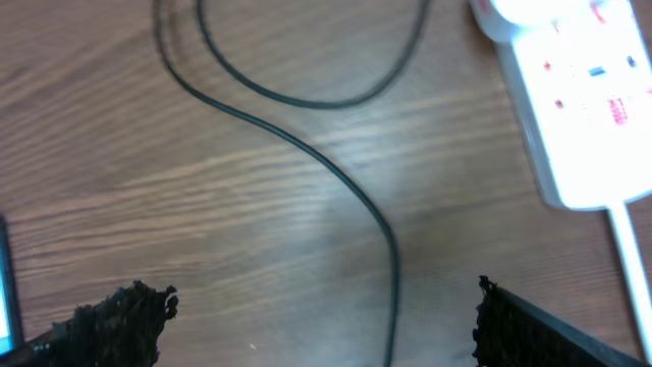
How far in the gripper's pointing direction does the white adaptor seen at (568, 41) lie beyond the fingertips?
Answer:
0.124 m
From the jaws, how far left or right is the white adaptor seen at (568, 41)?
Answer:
0.134 m right
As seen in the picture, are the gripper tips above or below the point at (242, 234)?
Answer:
below
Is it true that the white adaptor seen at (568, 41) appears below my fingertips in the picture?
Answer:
no
